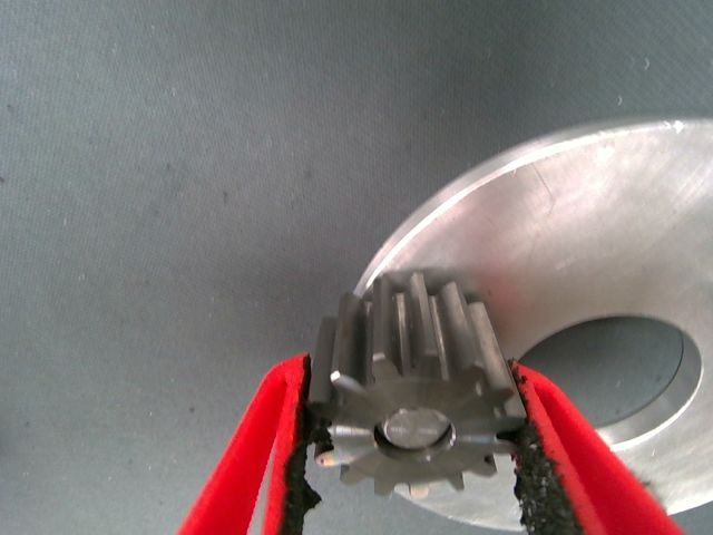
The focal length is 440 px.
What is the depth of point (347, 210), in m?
0.10
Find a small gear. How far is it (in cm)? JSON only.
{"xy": [414, 395], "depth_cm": 7.8}
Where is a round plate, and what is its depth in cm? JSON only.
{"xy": [585, 223], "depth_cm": 9.1}
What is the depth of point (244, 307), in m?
0.11
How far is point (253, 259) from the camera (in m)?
0.10
